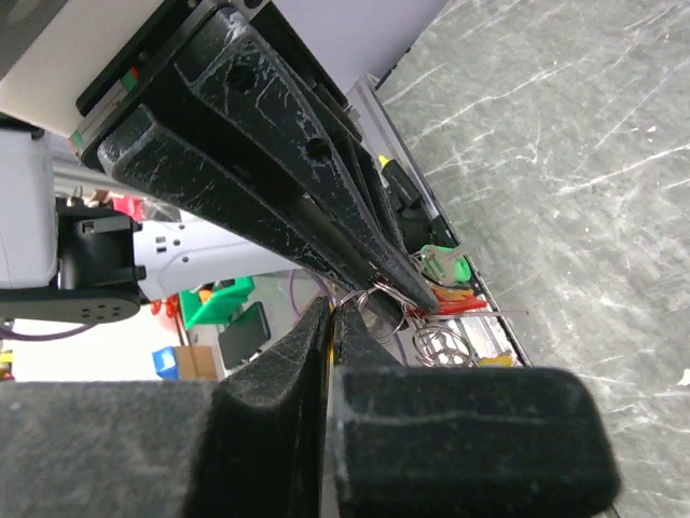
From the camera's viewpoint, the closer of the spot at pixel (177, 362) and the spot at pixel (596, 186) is the spot at pixel (596, 186).
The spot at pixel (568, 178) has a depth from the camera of 42.5 centimetres.
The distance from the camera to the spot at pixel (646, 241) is 37.2 centimetres.
